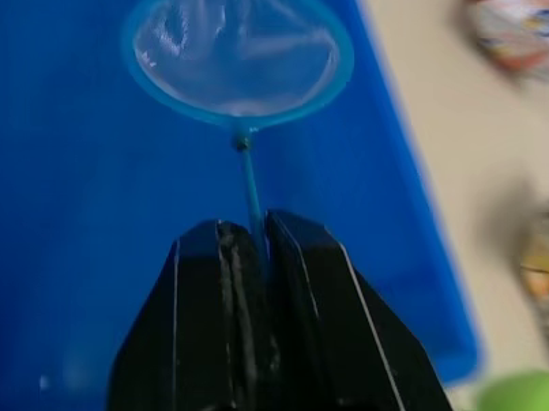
**Question:** How far does the point at (526, 407) lie from the point of view of this shot?
[A] 10.1 centimeters [B] 19.4 centimeters
**Answer:** B

**Question:** Are the camera and the point at (234, 272) separated by more than 4 centimeters?
[A] No [B] Yes
**Answer:** B

**Question:** what depth is the point at (548, 242) at
[A] 40.4 centimeters [B] 61.7 centimeters
**Answer:** A

**Question:** Compute the depth of the point at (244, 120) in camera coordinates.
[A] 27.9 centimeters [B] 16.6 centimeters [C] 9.9 centimeters [D] 5.9 centimeters
**Answer:** B

**Question:** What's the z-distance of the point at (463, 323) from the camera?
[A] 35.3 centimeters [B] 89.7 centimeters [C] 22.1 centimeters [D] 56.3 centimeters
**Answer:** C

**Question:** Which is closest to the camera between the point at (473, 350) and the point at (431, 398)?
[A] the point at (473, 350) [B] the point at (431, 398)
**Answer:** B

**Question:** what is distance between the point at (463, 323) and the point at (473, 350)
Use cm.
**Answer:** 1.1 centimeters

